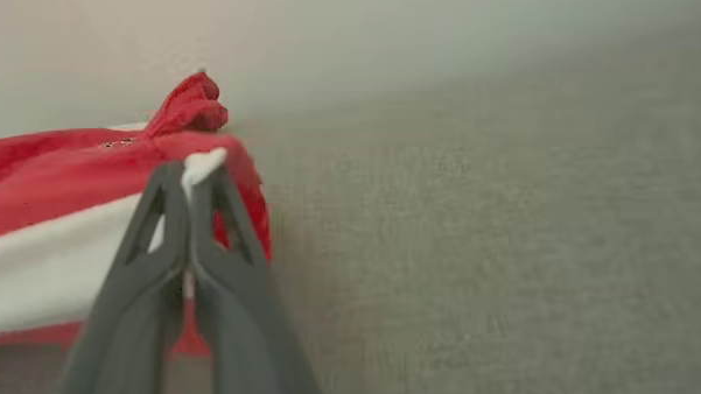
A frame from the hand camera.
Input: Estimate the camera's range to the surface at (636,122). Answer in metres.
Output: About 0.256 metres
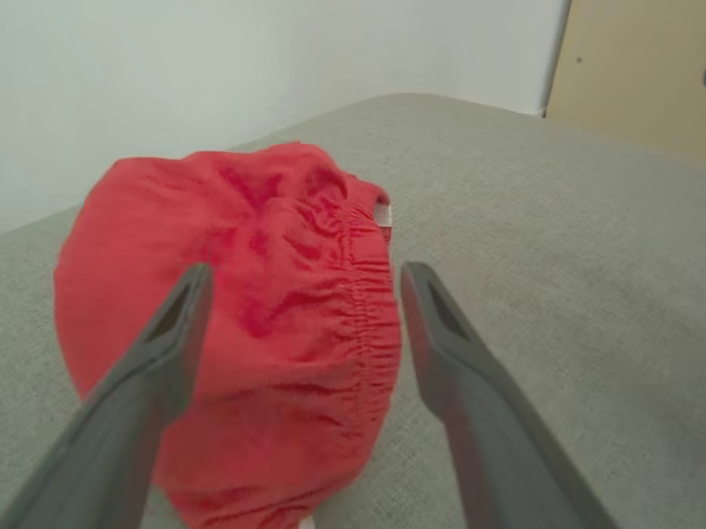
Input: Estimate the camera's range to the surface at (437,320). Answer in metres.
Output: About 0.091 metres
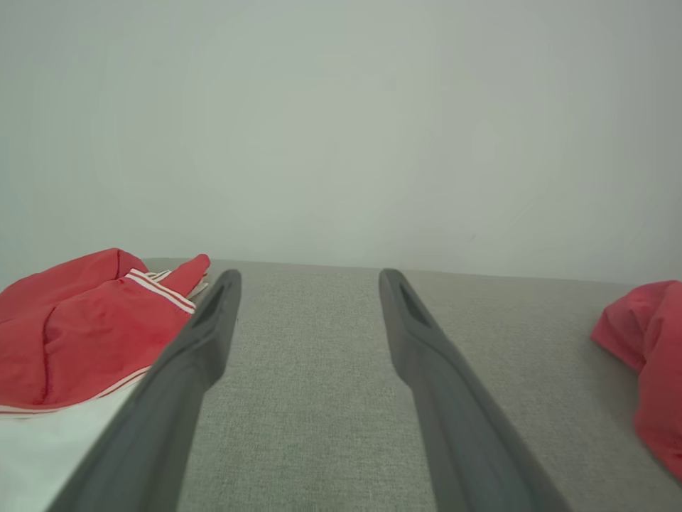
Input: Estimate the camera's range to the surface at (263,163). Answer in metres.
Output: About 0.586 metres
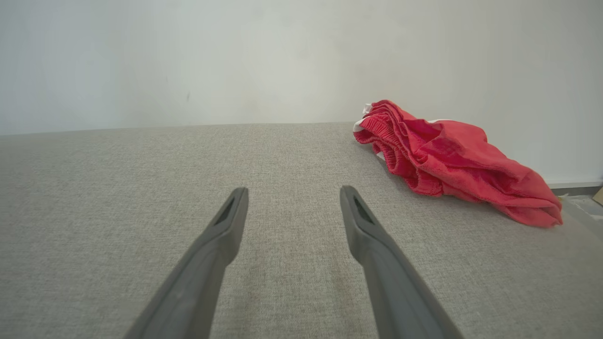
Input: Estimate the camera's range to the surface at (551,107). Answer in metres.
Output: About 0.535 metres
